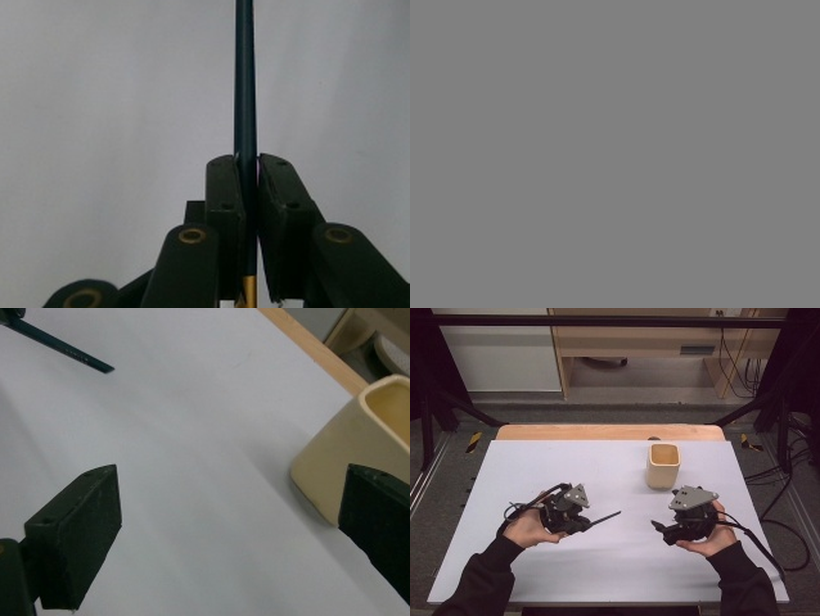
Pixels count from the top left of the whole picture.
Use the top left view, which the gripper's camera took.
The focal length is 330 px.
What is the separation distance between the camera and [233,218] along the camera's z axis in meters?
0.07

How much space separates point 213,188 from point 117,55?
177 mm

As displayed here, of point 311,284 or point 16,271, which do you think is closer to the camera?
point 311,284

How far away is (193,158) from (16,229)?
0.12m

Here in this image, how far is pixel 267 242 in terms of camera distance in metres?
0.08

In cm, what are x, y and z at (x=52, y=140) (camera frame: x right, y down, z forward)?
(-9.9, -0.9, 21.7)

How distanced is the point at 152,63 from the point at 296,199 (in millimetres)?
177

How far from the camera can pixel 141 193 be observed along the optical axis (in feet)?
0.68

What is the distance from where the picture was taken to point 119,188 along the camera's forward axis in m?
0.21

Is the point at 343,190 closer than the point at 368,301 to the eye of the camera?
No

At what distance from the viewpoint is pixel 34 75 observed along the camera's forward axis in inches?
9.04

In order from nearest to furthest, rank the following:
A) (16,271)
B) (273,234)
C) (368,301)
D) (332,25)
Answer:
(368,301) → (273,234) → (16,271) → (332,25)

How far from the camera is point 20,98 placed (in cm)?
22.6

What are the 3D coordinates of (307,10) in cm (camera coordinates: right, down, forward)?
(7.3, -10.1, 23.4)

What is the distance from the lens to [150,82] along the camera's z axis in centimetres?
22.5

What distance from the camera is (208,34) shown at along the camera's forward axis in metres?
0.23

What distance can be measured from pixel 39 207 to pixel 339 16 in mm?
237
